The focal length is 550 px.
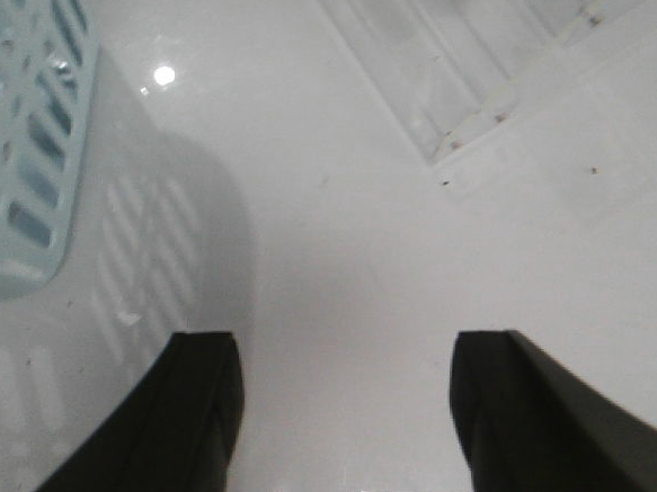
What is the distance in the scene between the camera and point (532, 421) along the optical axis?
8.9 cm

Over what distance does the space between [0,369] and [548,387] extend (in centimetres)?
29.1

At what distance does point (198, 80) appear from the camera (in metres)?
0.337

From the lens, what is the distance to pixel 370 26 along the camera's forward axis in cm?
35.0

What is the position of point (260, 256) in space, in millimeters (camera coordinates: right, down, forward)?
(-38, 6, 313)

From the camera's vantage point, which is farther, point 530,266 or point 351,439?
point 530,266

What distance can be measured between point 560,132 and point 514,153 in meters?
0.033

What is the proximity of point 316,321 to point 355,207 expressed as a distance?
0.069 m

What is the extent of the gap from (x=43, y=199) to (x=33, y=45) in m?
0.070

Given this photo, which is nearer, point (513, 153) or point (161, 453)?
point (161, 453)

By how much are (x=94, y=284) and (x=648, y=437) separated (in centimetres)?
28.6

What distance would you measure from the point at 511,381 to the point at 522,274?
231mm

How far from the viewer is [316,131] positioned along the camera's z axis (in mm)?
332

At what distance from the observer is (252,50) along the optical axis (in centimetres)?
34.3

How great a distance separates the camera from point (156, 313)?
304 mm

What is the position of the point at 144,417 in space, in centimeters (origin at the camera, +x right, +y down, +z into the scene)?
(-2.9, 2.7, 8.9)

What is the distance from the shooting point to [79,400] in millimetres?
292

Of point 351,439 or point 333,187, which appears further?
point 333,187

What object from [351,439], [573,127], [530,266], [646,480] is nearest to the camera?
[646,480]

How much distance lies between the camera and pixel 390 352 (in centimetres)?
30.3

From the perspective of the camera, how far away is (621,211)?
1.071ft

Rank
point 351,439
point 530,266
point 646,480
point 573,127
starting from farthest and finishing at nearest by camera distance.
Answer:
point 573,127 → point 530,266 → point 351,439 → point 646,480

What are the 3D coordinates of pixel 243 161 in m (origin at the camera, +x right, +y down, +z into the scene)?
(-0.050, -0.050, 0.325)
